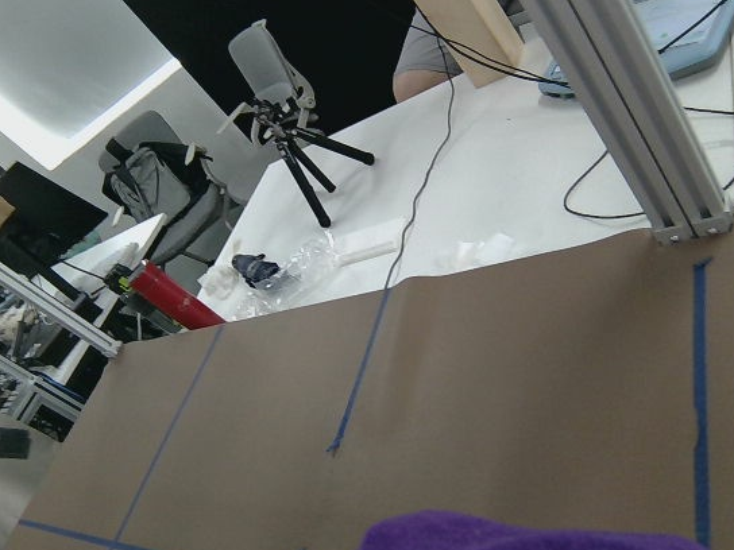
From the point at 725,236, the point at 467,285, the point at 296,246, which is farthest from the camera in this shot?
the point at 296,246

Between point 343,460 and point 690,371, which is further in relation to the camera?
point 343,460

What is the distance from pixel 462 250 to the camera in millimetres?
972

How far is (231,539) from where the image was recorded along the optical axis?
0.763 meters

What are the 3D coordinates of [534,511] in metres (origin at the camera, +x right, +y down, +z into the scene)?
(0.144, 0.204, 0.541)

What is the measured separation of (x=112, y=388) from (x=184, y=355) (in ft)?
0.763

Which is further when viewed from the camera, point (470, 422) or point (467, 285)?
point (467, 285)

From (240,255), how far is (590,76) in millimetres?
1051

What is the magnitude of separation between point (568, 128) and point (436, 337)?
0.475m

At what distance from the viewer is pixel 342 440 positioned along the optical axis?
748mm

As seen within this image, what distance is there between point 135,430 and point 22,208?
1212 mm

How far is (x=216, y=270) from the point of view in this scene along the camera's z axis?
1507mm

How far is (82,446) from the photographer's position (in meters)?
1.198

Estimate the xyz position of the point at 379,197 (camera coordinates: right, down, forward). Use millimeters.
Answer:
(26, -157, 1268)

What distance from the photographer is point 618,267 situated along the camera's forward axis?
647 millimetres

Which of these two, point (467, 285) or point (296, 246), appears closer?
point (467, 285)

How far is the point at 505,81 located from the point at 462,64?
0.304ft

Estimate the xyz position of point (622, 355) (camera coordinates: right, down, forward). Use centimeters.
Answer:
(23.5, 7.4, 58.2)

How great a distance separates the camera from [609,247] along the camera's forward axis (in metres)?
0.670

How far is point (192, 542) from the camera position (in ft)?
2.646

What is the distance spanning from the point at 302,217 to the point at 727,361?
1.030m

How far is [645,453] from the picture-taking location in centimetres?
51.3

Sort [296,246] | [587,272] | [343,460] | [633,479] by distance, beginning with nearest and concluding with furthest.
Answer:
[633,479] < [587,272] < [343,460] < [296,246]
